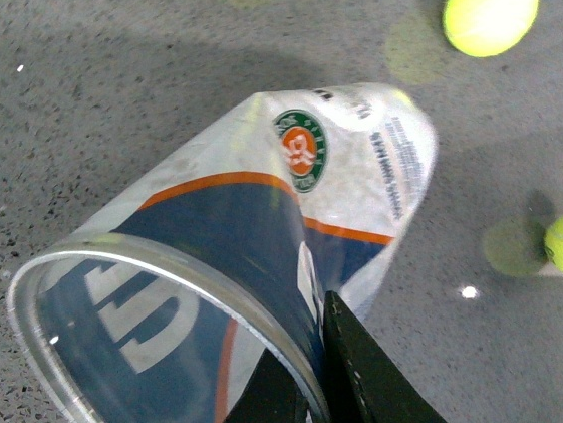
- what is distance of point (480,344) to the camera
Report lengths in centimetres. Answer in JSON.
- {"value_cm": 33.0}
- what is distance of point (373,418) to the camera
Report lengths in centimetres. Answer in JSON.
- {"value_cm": 6.1}
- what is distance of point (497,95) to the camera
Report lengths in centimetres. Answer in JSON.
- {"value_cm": 40.1}
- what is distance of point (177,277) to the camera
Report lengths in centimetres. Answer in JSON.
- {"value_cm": 6.5}
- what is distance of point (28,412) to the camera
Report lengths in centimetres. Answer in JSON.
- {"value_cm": 15.5}
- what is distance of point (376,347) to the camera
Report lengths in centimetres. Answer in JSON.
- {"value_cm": 7.8}
